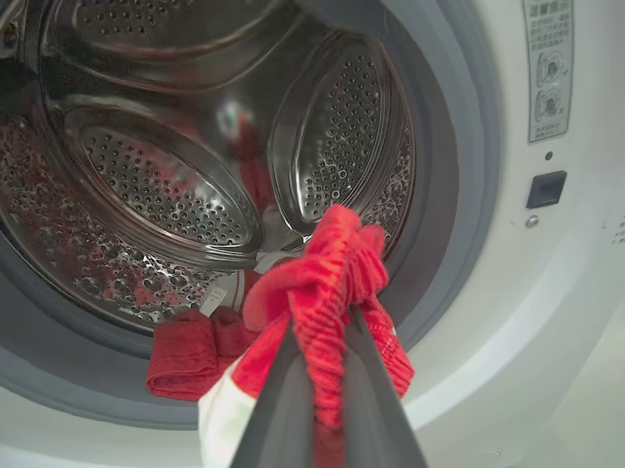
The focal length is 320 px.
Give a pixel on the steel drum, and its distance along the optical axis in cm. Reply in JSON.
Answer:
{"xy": [166, 181], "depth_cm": 48.6}

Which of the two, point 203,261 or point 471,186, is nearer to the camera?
point 471,186

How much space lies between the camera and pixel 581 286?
0.638 ft

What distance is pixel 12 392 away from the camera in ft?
0.633

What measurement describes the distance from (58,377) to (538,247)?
0.304 meters

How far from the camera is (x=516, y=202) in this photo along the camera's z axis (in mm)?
158

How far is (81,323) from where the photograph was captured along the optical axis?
0.798 ft

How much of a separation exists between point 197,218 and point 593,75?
1.641ft

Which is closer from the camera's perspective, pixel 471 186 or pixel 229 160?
pixel 471 186

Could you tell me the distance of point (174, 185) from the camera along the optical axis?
1.608 ft

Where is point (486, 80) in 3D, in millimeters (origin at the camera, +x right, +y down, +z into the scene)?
(66, -58, 119)

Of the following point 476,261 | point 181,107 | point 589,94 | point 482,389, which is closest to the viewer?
point 589,94

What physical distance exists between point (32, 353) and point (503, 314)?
29.9cm

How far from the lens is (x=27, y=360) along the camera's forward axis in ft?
0.617

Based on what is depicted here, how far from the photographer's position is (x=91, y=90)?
0.396 meters

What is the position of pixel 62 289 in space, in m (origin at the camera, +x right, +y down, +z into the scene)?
(-0.196, 0.044, 0.249)

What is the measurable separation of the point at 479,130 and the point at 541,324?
170 mm

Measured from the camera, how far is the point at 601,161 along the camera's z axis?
0.145m
